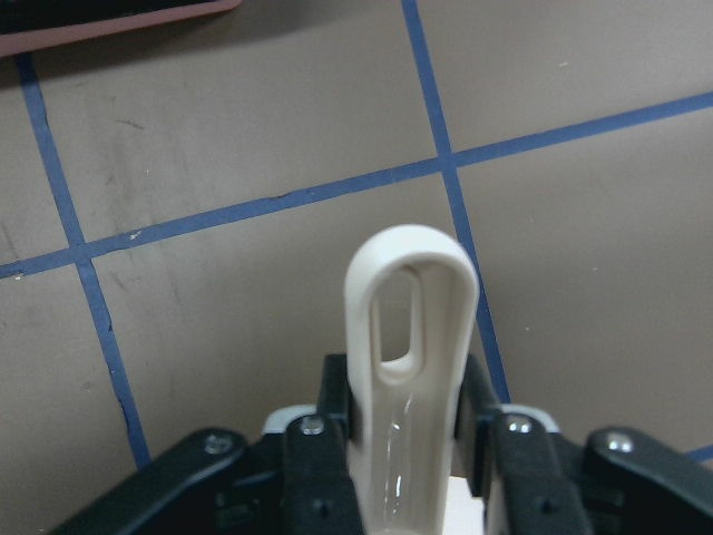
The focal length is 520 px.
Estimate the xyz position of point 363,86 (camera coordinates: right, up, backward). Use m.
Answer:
(0.002, 0.114, -0.326)

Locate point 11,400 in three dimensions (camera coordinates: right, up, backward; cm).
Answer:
(-21.6, -8.3, -31.7)

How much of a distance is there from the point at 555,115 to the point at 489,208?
0.075 m

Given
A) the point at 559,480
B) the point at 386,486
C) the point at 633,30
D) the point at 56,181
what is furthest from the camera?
the point at 633,30

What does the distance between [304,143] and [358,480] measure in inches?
8.98

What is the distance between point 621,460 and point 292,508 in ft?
0.203

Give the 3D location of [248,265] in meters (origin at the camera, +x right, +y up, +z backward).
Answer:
(-0.070, 0.000, -0.323)

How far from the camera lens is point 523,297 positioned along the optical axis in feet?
1.095

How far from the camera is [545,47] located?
1.095 feet

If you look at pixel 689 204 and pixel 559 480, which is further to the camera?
pixel 689 204

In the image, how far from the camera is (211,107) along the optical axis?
1.052 ft

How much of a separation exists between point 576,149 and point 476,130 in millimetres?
67

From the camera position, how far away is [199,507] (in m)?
0.093

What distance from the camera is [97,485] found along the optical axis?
31.9cm

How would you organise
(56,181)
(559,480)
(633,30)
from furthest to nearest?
(633,30) → (56,181) → (559,480)

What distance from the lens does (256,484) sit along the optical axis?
10.2 centimetres

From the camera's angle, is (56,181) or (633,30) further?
(633,30)

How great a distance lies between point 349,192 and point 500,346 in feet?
0.456

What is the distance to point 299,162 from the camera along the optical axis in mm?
324

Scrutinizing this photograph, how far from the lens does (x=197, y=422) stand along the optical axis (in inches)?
12.69

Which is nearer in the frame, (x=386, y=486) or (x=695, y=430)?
(x=386, y=486)

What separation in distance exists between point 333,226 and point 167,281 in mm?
109

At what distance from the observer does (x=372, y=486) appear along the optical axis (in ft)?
0.519
